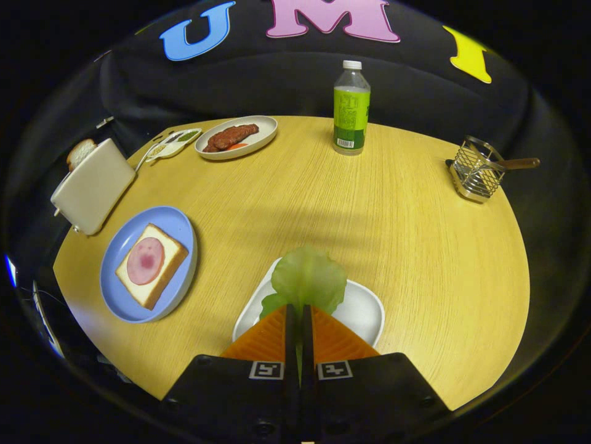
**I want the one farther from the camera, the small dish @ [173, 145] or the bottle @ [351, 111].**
The small dish

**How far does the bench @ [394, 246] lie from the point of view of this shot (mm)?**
237 millimeters

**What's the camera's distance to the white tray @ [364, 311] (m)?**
0.18 meters

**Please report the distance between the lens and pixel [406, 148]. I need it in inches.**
15 inches

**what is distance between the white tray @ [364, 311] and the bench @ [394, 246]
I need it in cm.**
11 centimeters

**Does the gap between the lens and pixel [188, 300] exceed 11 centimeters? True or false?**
True

